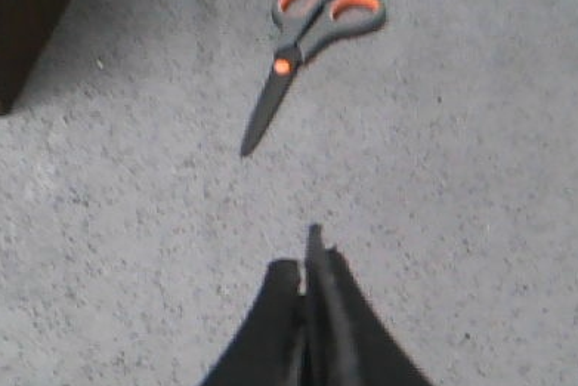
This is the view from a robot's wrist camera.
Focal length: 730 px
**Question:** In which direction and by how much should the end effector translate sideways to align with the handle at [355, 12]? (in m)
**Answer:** right 0.036

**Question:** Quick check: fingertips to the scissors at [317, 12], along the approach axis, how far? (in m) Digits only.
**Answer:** 0.412

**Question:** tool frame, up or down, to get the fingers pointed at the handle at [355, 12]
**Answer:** down

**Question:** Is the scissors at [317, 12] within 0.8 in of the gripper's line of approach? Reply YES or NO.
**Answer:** NO

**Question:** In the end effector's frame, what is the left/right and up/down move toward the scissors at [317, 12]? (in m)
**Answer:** right 0.008, then down 0.044

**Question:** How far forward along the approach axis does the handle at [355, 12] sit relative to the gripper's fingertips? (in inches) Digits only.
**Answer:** 16.7

